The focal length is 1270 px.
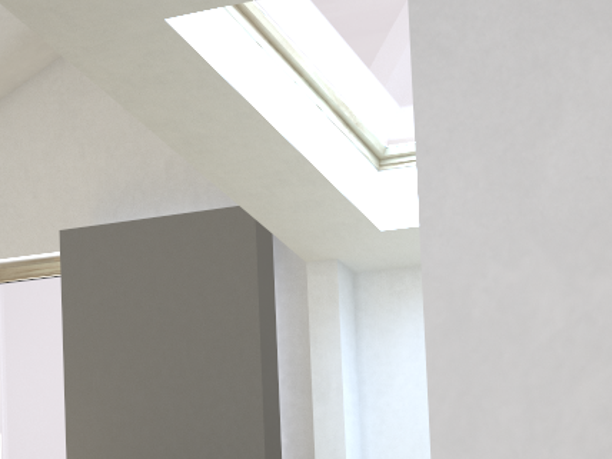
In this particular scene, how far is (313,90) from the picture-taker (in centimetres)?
632

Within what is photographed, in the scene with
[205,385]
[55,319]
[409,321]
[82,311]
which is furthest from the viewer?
[55,319]

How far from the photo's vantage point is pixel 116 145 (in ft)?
30.9

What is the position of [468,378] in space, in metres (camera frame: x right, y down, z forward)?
(0.09, 0.09, 0.73)

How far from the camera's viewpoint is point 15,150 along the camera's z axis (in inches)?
391

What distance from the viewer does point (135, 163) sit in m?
9.31

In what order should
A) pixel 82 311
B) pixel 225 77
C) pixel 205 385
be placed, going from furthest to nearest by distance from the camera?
1. pixel 82 311
2. pixel 205 385
3. pixel 225 77

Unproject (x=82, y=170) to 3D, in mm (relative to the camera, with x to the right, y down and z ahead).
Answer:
(-1567, -405, 9567)

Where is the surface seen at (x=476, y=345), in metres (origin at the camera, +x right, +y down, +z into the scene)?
(0.10, 0.07, 0.73)

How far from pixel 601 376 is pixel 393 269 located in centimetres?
647

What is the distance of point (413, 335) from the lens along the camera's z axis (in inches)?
277

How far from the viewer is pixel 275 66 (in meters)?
6.08

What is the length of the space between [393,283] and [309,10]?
1877 millimetres

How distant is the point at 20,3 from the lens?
217 inches

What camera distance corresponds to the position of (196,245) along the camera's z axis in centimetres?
856

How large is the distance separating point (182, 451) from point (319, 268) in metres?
1.96

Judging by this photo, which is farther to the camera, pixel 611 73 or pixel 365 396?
pixel 365 396

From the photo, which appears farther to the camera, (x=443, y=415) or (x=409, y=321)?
(x=409, y=321)

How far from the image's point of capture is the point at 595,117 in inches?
27.7

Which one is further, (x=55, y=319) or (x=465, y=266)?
(x=55, y=319)

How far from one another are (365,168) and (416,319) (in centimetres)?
93

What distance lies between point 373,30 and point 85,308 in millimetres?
3889

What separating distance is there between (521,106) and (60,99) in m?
9.24
